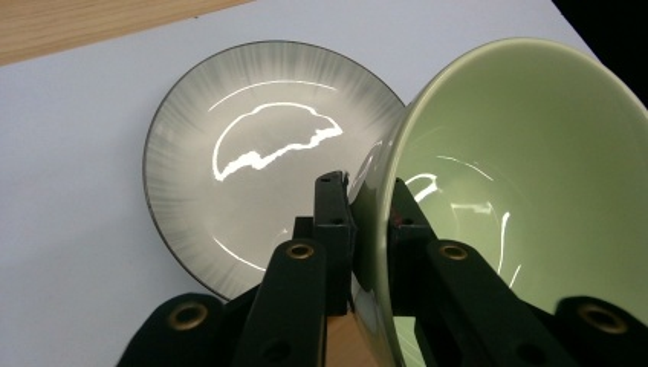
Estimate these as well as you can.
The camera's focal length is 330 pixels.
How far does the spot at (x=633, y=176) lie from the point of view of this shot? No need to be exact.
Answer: 13 centimeters.
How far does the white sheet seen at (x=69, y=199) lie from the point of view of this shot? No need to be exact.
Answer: 19 centimeters.
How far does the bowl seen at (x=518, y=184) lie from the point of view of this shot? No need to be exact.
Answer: 17 centimeters.
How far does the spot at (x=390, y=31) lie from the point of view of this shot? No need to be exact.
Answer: 31 centimeters.
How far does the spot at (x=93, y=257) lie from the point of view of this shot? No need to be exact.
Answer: 18 centimeters.
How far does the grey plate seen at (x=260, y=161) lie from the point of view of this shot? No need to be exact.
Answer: 22 centimeters.
